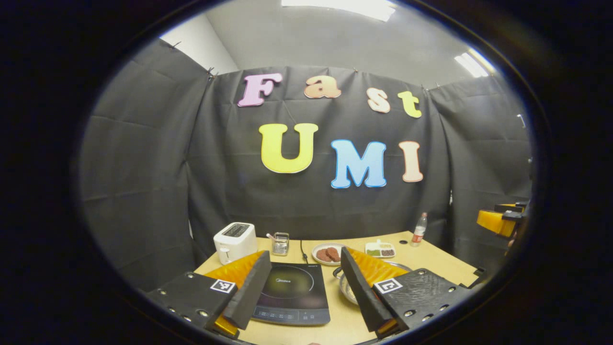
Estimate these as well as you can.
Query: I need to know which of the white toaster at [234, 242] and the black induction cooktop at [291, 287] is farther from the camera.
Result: The white toaster
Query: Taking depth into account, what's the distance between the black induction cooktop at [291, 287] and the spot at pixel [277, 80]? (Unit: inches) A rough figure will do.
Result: 52 inches
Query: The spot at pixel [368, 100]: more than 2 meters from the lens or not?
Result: No
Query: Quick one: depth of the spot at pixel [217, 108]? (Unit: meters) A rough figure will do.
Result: 0.86 meters
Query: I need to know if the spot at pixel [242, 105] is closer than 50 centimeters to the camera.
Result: No
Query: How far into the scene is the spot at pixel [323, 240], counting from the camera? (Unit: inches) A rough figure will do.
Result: 35 inches
